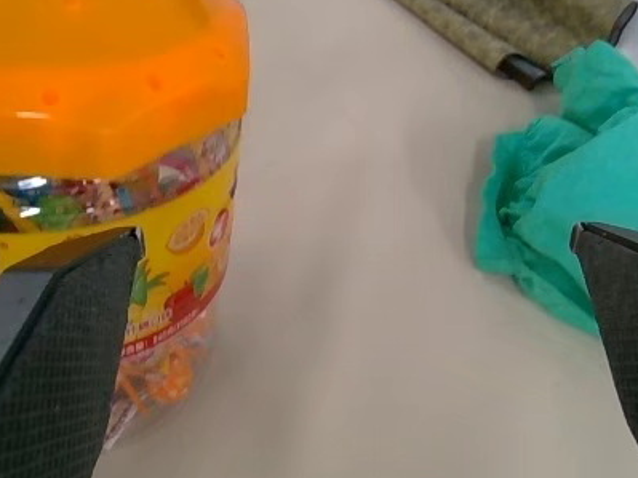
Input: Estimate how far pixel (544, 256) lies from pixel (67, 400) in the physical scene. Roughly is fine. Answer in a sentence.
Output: It comes to 386 mm.
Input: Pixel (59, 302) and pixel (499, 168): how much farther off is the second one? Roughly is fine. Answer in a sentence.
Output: It's 419 mm farther away.
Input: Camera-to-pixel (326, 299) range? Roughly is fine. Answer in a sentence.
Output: It's 383 mm away.
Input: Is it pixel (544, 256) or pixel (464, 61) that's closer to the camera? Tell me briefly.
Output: Looks like pixel (544, 256).
